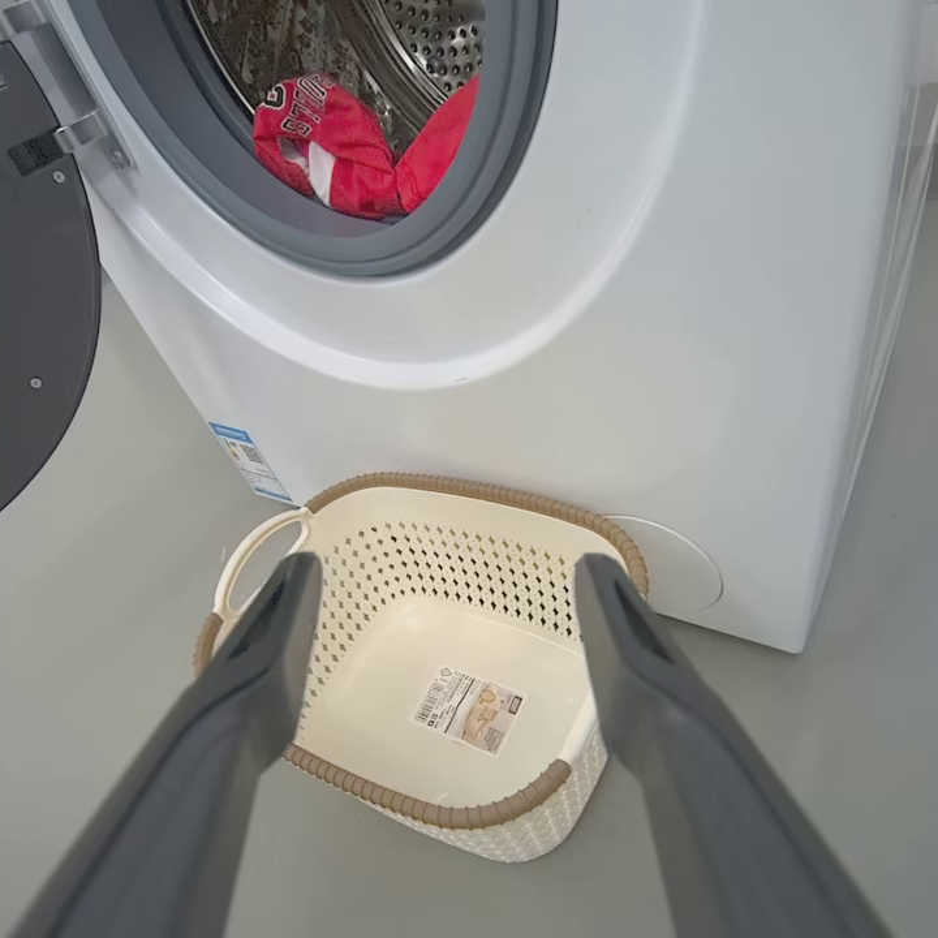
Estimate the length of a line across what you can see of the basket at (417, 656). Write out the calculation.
True size ≈ 22.5 cm
Edges: (366, 801), (479, 483)
Size in pixels = √((479 − 366)² + (801 − 483)²) = 337 px
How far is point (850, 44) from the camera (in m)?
0.20
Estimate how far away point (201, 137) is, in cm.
43.5
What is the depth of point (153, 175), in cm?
46.2
